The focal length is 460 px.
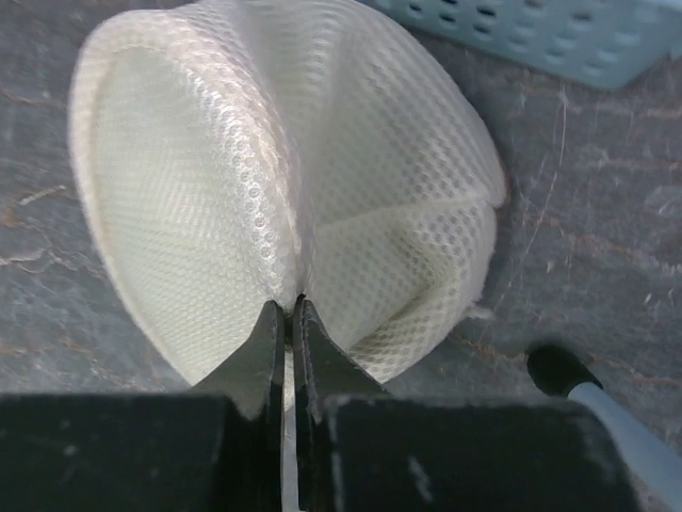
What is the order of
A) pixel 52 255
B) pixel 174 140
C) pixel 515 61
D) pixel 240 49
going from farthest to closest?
pixel 52 255 > pixel 515 61 > pixel 174 140 > pixel 240 49

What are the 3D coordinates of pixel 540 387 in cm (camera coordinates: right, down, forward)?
(8.2, 5.5, 19.9)

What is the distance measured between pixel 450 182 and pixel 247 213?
0.281 ft

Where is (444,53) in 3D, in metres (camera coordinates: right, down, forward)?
(0.047, -0.093, 0.218)

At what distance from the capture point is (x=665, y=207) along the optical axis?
20.4 centimetres

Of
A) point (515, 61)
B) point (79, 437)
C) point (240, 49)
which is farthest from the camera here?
point (515, 61)

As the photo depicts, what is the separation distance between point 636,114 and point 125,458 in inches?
9.26

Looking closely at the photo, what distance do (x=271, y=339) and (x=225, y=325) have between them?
0.071 meters

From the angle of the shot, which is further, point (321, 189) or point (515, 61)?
point (515, 61)

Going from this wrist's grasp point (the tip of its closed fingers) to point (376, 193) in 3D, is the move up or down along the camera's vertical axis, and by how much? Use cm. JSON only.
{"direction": "up", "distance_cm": 4.1}

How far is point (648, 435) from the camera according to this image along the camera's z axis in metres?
0.161

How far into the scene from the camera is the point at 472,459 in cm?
3.2

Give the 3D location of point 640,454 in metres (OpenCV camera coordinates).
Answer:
(0.094, 0.063, 0.154)

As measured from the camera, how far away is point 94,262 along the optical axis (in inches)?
9.81

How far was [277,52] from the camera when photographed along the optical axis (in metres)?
0.150

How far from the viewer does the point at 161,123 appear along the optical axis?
16.0cm

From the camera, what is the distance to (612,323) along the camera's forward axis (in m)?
0.207

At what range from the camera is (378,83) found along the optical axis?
0.565ft

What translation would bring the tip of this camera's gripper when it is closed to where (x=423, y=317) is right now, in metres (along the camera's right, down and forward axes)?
(0.048, 0.007, 0.036)

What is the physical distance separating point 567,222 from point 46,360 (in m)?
0.286

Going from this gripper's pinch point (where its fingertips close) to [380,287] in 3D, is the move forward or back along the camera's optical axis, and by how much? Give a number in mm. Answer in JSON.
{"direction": "forward", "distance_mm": 28}

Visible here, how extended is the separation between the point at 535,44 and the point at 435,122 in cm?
5.1

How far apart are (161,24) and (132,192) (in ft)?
0.247

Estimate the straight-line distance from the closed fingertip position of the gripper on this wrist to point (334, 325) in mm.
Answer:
23

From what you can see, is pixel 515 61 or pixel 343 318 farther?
pixel 515 61

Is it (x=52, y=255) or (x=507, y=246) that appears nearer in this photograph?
(x=507, y=246)

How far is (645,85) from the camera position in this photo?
0.205m
